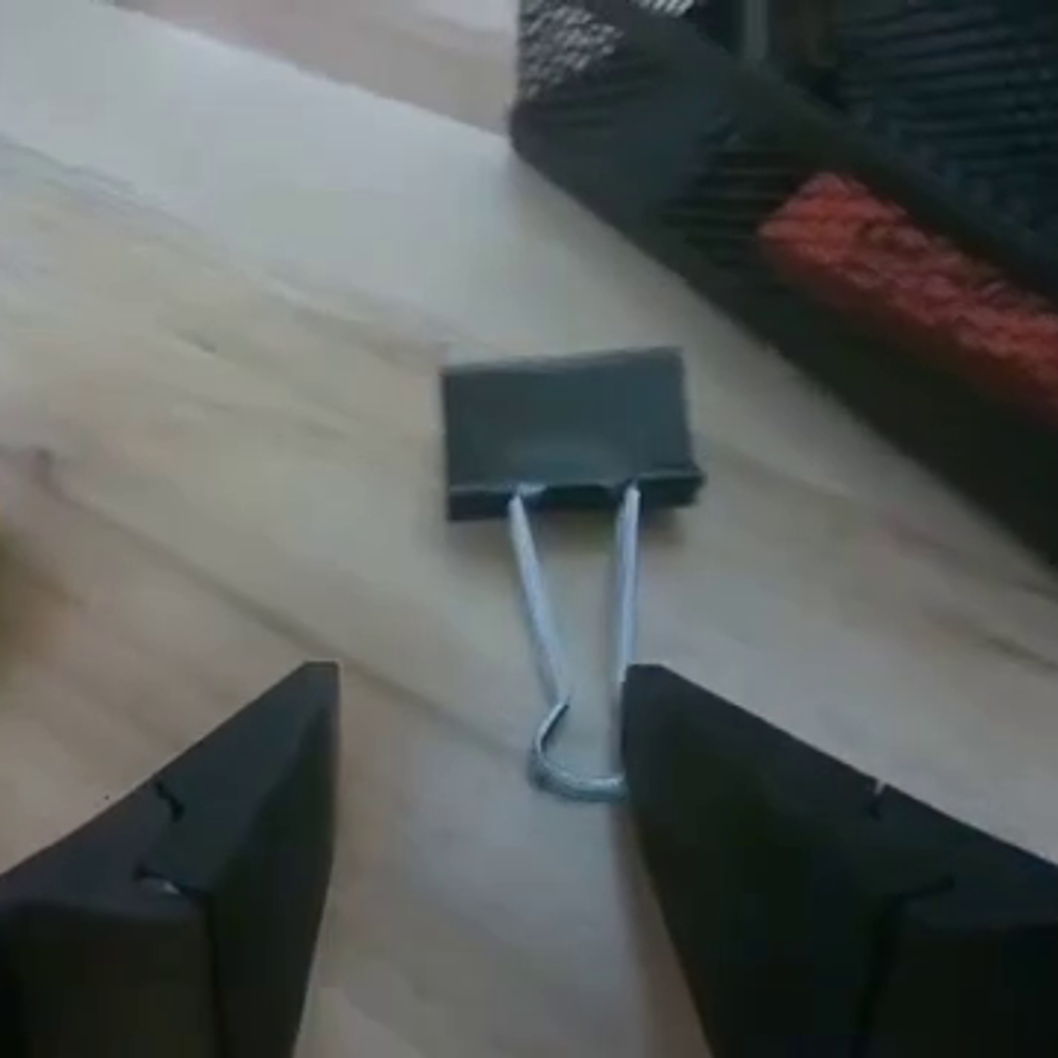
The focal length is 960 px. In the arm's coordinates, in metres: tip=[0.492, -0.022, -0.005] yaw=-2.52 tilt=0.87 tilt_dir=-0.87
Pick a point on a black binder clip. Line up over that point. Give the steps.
Black binder clip: pixel (562, 424)
Spot straight below the gripper: (486, 725)
Offset right in the image ≈ 0.013 m
Offset up in the image ≈ 0.041 m
Image right, in the arm's axes = (cos(yaw), sin(yaw)) = (cos(-2.52), sin(-2.52)) = (-0.813, -0.582)
Image up, in the arm's axes = (-sin(yaw), cos(yaw)) = (0.582, -0.813)
Move = offset right × image right + offset up × image up = 0.013 × (-0.813, -0.582) + 0.041 × (0.582, -0.813) = (0.013, -0.041) m
Target = tip + move = (0.492, -0.022) + (0.013, -0.041) = (0.505, -0.063) m
Length of the move = √(0.013² + (-0.041)²) = 0.043 m
Already lined up (within 0.02 m)? 0.043 ≥ 0.02, so no
